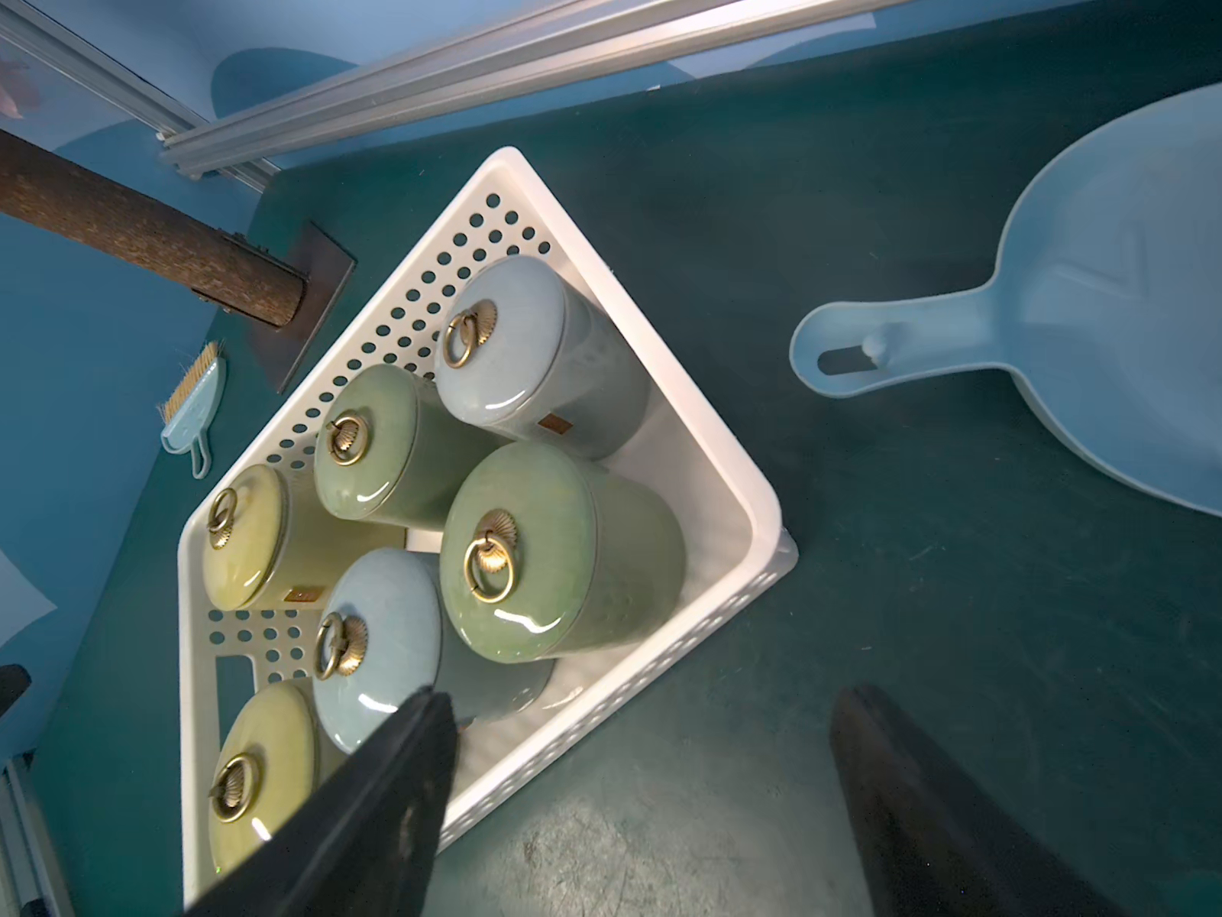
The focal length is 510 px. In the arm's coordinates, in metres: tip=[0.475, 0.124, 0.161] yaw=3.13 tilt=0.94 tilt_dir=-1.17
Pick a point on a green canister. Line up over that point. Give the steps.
Green canister: at (562, 571)
Going straight down, the gripper lands at: (811, 688)
Gap right in the image ≈ -0.065 m
Gap up in the image ≈ 0.038 m
Image right, in the arm's axes = (cos(yaw), sin(yaw)) = (cos(3.13), sin(3.13)) = (-1.000, 0.012)
Image up, in the arm's axes = (-sin(yaw), cos(yaw)) = (-0.012, -1.000)
Move = gap right * image right + gap up * image up = -0.065 * (-1.000, 0.012) + 0.038 * (-0.012, -1.000) = (0.065, -0.039) m
New position = tip + move = (0.475, 0.124) + (0.065, -0.039) = (0.540, 0.085) m
Length of the move = sqrt(0.065^2 + (-0.039)^2) = 0.076 m
Lined up before the move (within 0.02 m)? 0.076 >= 0.02, so no
